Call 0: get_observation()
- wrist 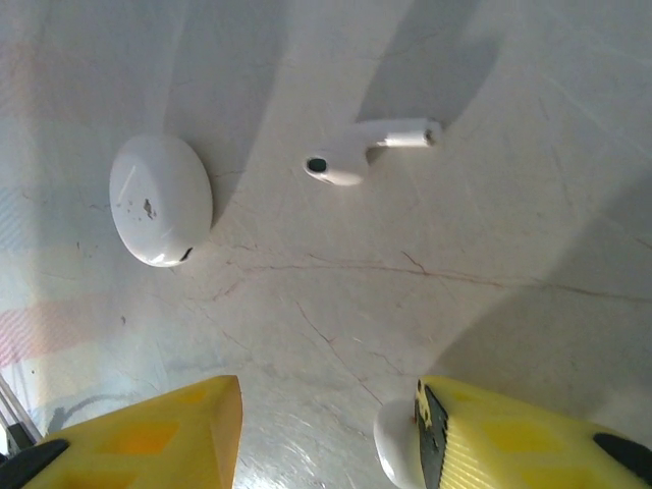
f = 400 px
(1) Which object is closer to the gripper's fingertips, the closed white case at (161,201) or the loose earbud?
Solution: The loose earbud
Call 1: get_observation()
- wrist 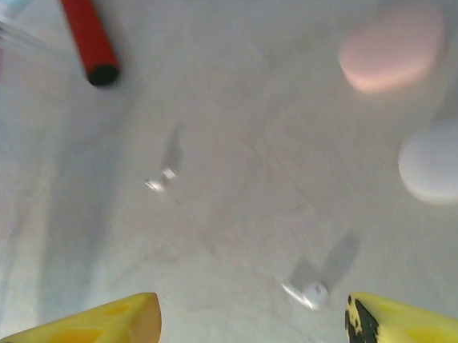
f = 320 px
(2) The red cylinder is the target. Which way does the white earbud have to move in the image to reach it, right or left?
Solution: Left
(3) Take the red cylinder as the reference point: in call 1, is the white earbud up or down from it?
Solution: Down
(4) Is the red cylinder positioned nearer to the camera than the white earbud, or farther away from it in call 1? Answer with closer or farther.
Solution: Farther
